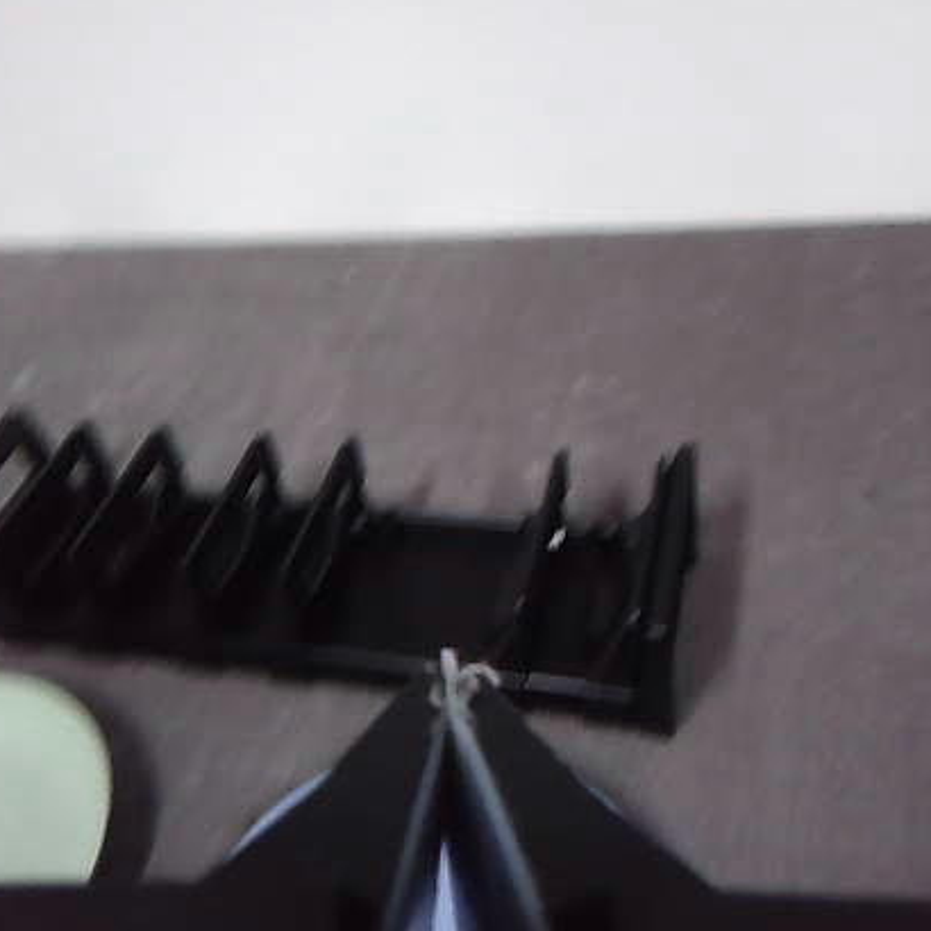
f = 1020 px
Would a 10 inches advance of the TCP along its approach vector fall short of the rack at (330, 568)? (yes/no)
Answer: yes
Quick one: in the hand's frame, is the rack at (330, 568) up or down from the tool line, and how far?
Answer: Move the gripper 7 inches down.
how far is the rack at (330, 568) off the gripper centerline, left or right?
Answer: Estimate: 3 inches left.
